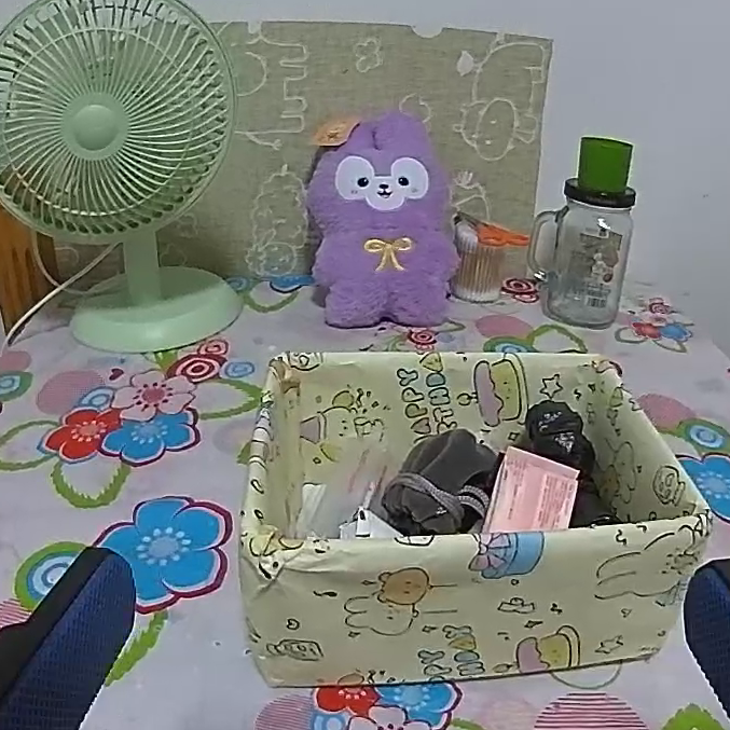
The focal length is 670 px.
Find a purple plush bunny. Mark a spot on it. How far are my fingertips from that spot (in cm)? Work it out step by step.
Where the fingertips would meet: pixel (404, 537), depth: about 13.1 cm
Purple plush bunny: pixel (377, 192), depth: about 62.0 cm
Forward = object depth - fingertip depth = 62.0 - 13.1 = 48.9 cm
Right of the fingertips: about -2.6 cm
Down from the fingertips: about -19.9 cm
Straight-line distance = sqrt(forward^2 + right^2 + down^2) = sqrt(48.9^2 + (-2.6)^2 + (-19.9)^2) = 52.9 cm
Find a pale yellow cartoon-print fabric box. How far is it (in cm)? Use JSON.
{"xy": [527, 601], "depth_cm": 25.9}
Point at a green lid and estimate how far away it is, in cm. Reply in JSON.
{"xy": [605, 157], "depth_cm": 59.1}
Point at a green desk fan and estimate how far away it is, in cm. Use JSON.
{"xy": [102, 95], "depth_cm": 42.1}
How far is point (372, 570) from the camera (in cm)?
23.8
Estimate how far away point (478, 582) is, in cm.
25.1
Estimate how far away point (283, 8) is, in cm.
61.0
